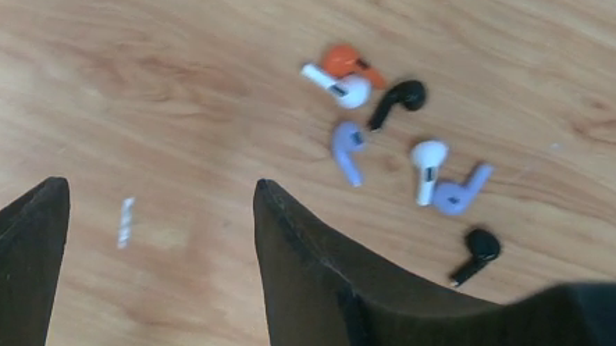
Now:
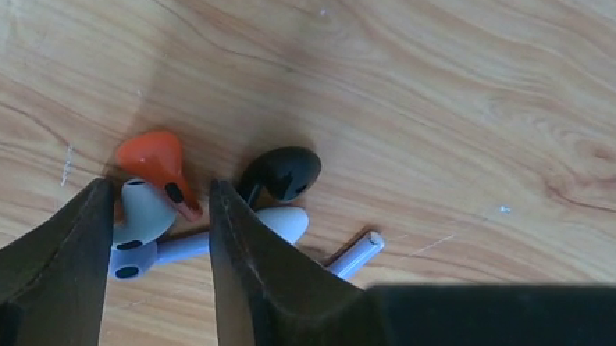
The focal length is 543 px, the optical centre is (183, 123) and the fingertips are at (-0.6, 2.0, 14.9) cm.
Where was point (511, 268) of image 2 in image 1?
[571, 191]
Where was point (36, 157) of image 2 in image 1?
[291, 119]
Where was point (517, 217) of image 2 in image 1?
[565, 151]
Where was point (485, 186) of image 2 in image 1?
[540, 129]
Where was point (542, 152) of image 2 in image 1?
[565, 105]
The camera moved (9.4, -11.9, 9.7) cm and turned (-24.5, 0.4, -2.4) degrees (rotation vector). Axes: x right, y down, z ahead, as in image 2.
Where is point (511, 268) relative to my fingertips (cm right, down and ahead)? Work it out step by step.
Match in image 1: (571, 191)
Lens distortion: small
Without the rotation = (571, 191) rotated by (24.5, -0.4, 2.4) degrees = (580, -29)
Parallax in y = -29 - 268 = -297 px
Pixels from centre = -29 - 123 = -152 px
Depth = (focal length × move down - pixels from centre × move ahead) / parallax = (543 × (-11.9) - (-152) × 9.7) / (-297) = (-6461.7 - (-1474.4)) / (-297) = -4987.3 / (-297) = 16.8 cm
Right of the camera ≈ 10.3 cm
Down from the camera ≈ 4.6 cm
From the fingertips = (right, down, depth) - fingertips = (10.3, 4.6, 16.8) - (-0.6, 2.0, 14.9) = (10.9, 2.6, 1.9) cm
Would closing now pinch that exact spot? no
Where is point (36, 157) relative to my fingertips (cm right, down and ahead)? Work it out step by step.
Match in image 1: (291, 119)
Lens distortion: small
Without the rotation = (291, 119) rotated by (24.5, -0.4, 2.4) degrees = (303, -124)
Parallax in y = -124 - 157 = -281 px
Pixels from centre = -124 - 123 = -247 px
Depth = (focal length × move down - pixels from centre × move ahead) / parallax = (543 × (-11.9) - (-247) × 9.7) / (-281) = (-6461.7 - (-2395.9)) / (-281) = -4065.8 / (-281) = 14.5 cm
Right of the camera = (x - centre x) × depth / focal length = (36 - 183) × 14.5 / 543 = -3.9 cm
Down from the camera = (y - centre y) × depth / focal length = (157 - 123) × 14.5 / 543 = 0.9 cm
From the fingertips = (right, down, depth) - fingertips = (-3.9, 0.9, 14.5) - (-0.6, 2.0, 14.9) = (-3.3, -1.1, -0.4) cm
Would closing now pinch that exact spot? maybe
